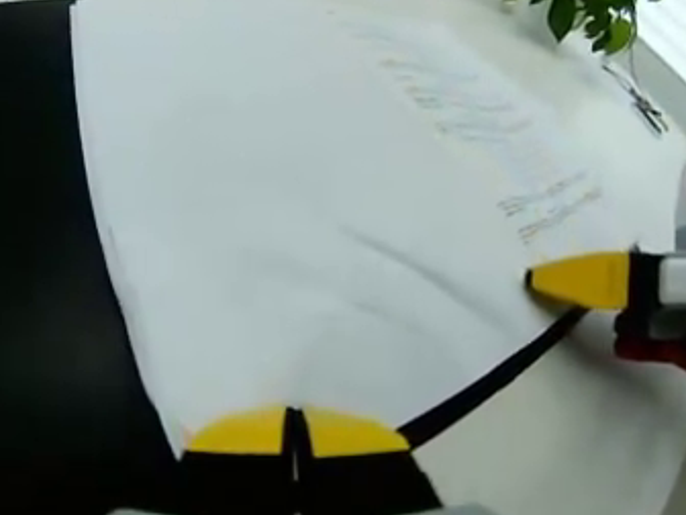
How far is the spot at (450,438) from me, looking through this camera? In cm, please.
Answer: 14.8 cm.
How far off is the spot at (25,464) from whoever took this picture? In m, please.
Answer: 0.084 m.
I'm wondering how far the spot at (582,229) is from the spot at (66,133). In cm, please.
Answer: 30.7 cm.
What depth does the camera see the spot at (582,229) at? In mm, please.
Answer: 263 mm.
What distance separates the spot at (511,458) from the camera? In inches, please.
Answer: 6.0 in.
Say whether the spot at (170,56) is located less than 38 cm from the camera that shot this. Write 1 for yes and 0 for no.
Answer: 1
